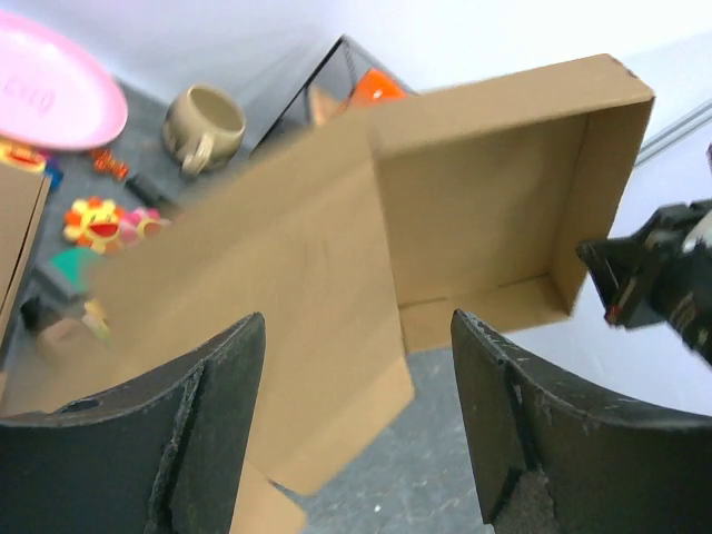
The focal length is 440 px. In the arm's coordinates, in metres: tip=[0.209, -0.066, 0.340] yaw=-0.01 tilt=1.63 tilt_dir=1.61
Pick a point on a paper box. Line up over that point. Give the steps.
Paper box: pixel (416, 208)
Where the gripper would land: (73, 524)
Offset right in the image: about 0.122 m
Offset up in the image: about 0.225 m
Image right, in the arm's axes = (cos(yaw), sin(yaw)) = (cos(-0.01), sin(-0.01)) = (1.000, -0.010)
Image up, in the arm's axes = (-sin(yaw), cos(yaw)) = (0.010, 1.000)
Move = offset right * image right + offset up * image up = 0.122 * (1.000, -0.010) + 0.225 * (0.010, 1.000) = (0.124, 0.224) m
Goal = tip + move = (0.209, -0.066) + (0.124, 0.224) = (0.333, 0.158) m
Distance to move = sqrt(0.124^2 + 0.224^2) = 0.256 m
Lined up before the move (within 0.02 m)? 0.256 >= 0.02, so no
